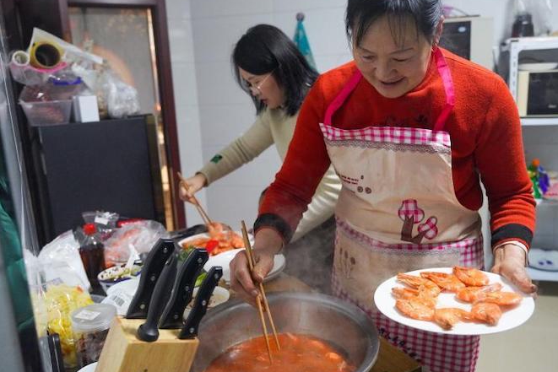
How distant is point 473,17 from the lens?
2513mm

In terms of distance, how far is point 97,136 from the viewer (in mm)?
2149

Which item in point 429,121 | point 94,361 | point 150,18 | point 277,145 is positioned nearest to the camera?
point 94,361

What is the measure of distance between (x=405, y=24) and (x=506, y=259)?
55cm

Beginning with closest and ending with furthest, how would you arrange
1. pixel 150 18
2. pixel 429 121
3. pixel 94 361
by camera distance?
pixel 94 361, pixel 429 121, pixel 150 18

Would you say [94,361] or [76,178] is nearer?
[94,361]

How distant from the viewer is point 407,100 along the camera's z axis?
3.62 ft

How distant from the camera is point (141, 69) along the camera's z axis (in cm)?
339

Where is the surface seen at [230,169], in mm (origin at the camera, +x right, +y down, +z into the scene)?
(-224, -79, 2172)

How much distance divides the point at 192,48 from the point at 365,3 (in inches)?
111

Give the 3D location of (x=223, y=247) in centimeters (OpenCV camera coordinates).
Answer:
(-17, 19, 147)

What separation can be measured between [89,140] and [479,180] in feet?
5.48

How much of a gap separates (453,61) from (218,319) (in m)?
0.80

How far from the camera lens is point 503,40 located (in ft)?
9.49

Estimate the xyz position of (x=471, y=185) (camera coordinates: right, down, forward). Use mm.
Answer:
(489, -2, 1172)

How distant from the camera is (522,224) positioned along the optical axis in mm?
1045

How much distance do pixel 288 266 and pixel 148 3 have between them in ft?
8.08

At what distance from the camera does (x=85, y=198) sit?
7.10 ft

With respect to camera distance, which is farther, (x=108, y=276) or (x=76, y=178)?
(x=76, y=178)

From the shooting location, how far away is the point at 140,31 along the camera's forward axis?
3.35 metres

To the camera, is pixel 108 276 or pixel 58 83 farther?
pixel 58 83

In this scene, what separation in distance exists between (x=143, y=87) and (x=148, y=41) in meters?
0.33

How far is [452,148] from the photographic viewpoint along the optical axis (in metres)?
1.10
